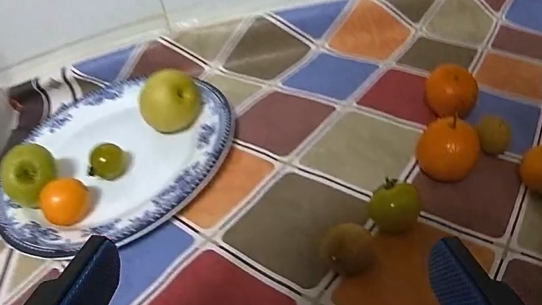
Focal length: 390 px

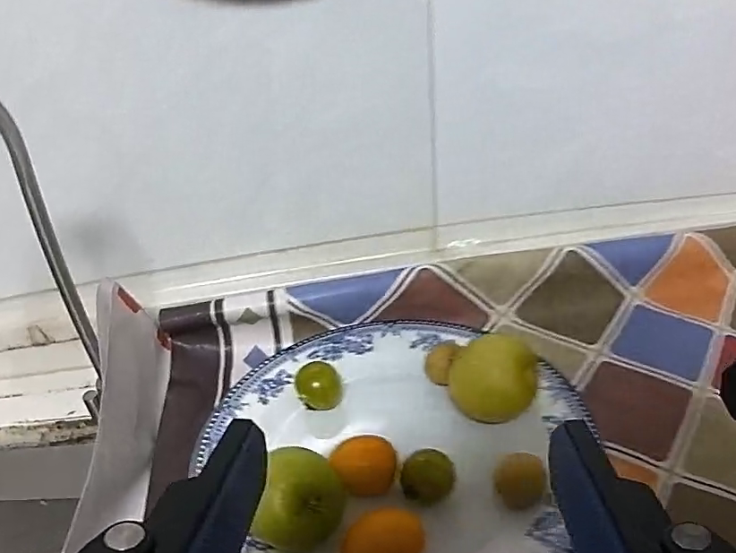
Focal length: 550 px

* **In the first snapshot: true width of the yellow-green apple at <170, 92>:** 2.0 inches
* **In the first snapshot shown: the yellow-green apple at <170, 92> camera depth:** 11.7 inches
